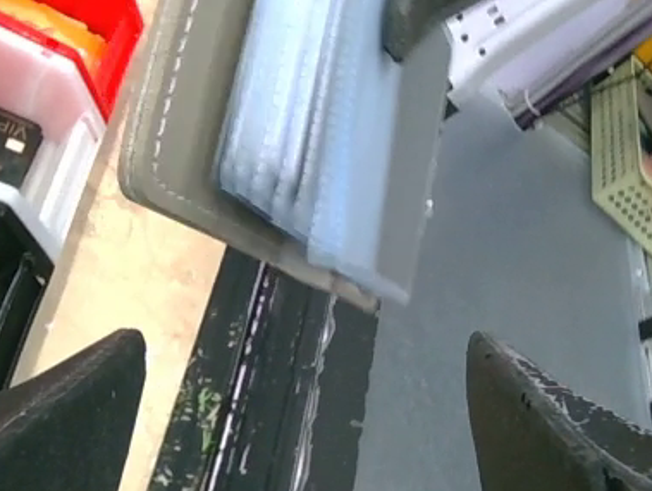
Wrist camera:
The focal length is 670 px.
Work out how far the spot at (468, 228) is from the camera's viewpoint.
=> 73.7 centimeters or so.
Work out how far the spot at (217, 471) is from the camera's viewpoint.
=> 46.1 centimeters or so.
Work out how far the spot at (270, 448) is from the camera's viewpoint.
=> 48.8 centimeters or so.
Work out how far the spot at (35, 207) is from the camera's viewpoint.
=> 43.1 centimeters or so.
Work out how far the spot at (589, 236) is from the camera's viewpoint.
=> 88.1 centimeters or so.
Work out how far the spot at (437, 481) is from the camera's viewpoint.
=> 55.4 centimeters or so.
